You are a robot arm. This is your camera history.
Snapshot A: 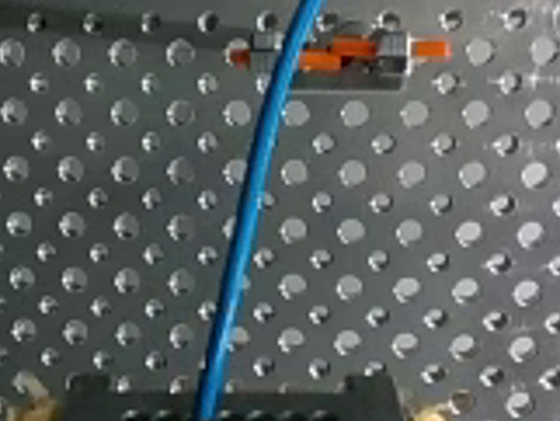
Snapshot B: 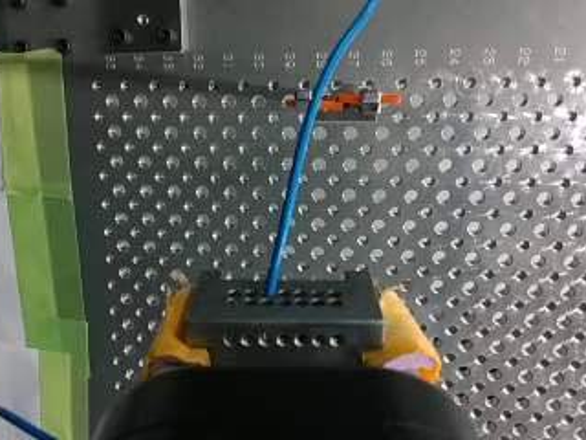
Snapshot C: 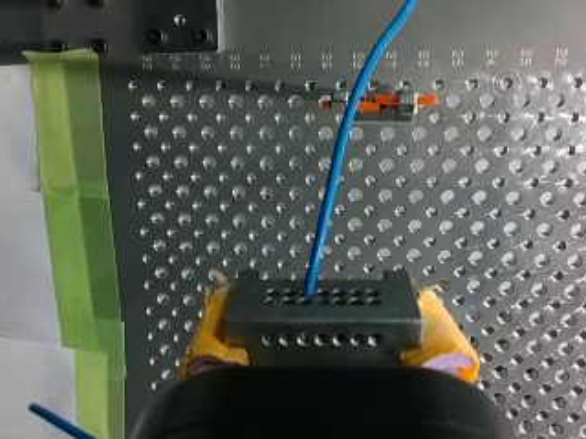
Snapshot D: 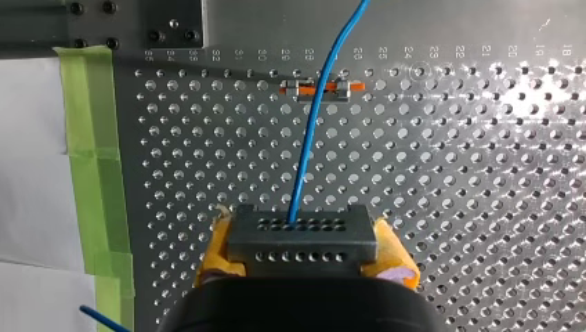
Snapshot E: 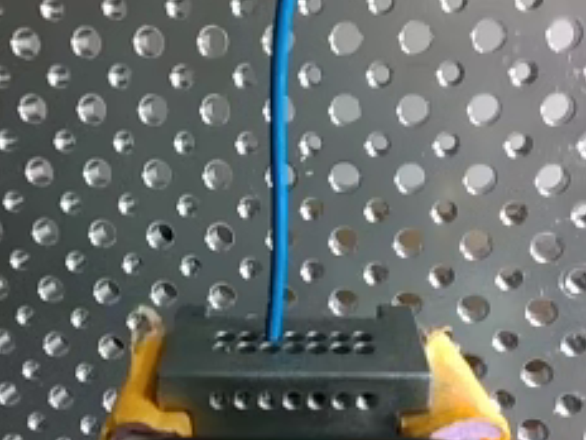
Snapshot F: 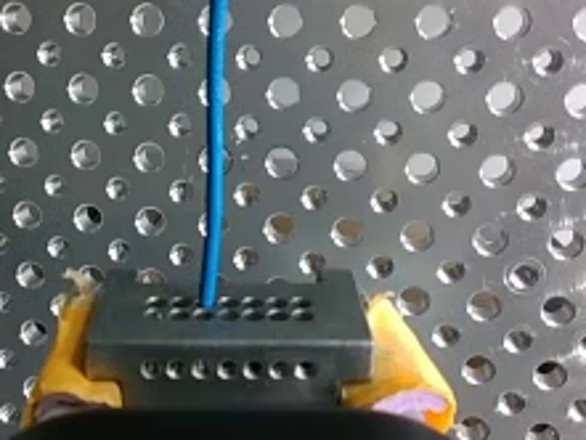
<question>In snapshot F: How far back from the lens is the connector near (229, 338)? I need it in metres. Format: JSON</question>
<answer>{"answer_m": 0.113}</answer>
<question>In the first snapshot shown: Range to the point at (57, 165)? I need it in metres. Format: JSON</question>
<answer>{"answer_m": 0.371}</answer>
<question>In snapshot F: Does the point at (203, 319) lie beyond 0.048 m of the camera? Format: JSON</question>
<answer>{"answer": true}</answer>
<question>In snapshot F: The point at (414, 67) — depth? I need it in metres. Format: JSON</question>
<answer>{"answer_m": 0.225}</answer>
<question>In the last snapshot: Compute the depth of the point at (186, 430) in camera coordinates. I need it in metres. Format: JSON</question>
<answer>{"answer_m": 0.081}</answer>
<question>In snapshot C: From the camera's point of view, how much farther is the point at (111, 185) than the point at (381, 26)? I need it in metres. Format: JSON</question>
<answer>{"answer_m": 0.055}</answer>
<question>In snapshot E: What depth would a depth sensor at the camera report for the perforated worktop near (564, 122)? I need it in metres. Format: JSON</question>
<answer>{"answer_m": 0.220}</answer>
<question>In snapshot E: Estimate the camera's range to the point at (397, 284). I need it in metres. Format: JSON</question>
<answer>{"answer_m": 0.238}</answer>
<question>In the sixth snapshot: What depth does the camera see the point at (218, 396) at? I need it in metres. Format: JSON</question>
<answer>{"answer_m": 0.114}</answer>
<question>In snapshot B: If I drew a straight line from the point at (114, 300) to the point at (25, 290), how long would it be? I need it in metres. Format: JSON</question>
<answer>{"answer_m": 0.071}</answer>
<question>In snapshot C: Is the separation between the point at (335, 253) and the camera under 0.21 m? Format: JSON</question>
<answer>{"answer": false}</answer>
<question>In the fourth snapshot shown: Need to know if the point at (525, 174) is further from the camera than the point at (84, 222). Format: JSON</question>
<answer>{"answer": false}</answer>
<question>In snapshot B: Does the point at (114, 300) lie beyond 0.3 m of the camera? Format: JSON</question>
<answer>{"answer": true}</answer>
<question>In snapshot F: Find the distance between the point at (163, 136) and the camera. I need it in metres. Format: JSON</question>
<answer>{"answer_m": 0.236}</answer>
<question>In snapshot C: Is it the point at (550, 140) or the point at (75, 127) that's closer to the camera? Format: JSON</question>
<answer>{"answer": "point at (550, 140)"}</answer>
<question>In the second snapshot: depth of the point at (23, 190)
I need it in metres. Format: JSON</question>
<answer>{"answer_m": 0.391}</answer>
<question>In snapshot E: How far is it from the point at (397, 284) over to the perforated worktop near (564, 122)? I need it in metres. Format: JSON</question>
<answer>{"answer_m": 0.068}</answer>
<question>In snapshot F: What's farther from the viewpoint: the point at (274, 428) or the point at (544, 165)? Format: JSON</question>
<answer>{"answer": "point at (544, 165)"}</answer>
